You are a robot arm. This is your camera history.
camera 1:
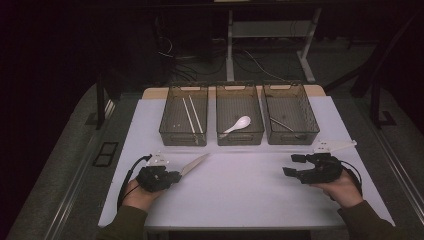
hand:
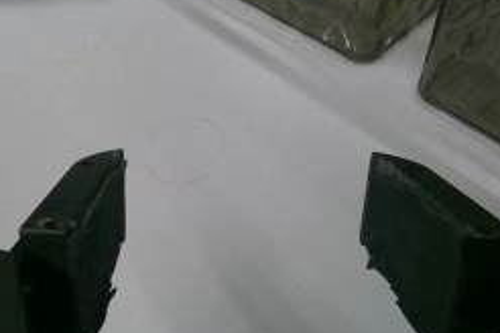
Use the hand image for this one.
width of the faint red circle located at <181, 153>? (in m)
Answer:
0.038
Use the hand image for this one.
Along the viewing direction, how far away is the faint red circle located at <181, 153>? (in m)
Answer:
0.208
